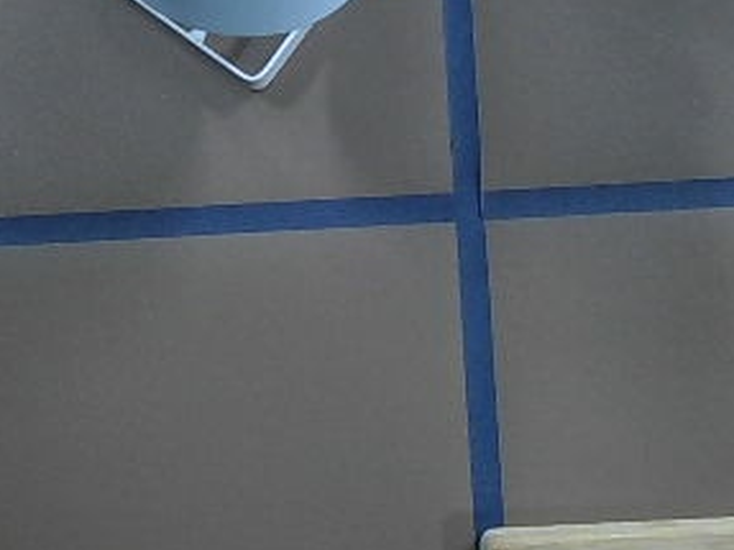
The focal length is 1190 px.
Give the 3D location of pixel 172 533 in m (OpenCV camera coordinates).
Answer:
(-0.063, 0.084, 0.391)

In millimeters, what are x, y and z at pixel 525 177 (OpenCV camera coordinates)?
(53, -33, 399)

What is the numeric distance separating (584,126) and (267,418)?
0.14 m

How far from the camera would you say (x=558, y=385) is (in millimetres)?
394

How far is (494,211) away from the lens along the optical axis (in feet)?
1.31

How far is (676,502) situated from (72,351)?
0.20 metres

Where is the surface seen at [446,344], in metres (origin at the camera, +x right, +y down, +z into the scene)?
(0.026, 0.023, 0.395)

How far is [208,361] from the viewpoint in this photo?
0.40 metres

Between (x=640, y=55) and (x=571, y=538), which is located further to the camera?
(x=640, y=55)

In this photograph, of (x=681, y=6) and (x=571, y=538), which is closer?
(x=571, y=538)

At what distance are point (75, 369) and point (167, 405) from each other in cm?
3.3

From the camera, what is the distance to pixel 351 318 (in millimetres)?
396

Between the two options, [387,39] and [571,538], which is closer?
[571,538]

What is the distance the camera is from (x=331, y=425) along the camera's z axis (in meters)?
0.39

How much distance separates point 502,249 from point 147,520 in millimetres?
146

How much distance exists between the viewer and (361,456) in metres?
0.39

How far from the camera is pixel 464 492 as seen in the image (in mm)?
391

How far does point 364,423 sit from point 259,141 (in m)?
0.10

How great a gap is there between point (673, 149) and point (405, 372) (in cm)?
11.8

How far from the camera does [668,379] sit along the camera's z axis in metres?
0.39

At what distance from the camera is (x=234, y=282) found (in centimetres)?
39.7
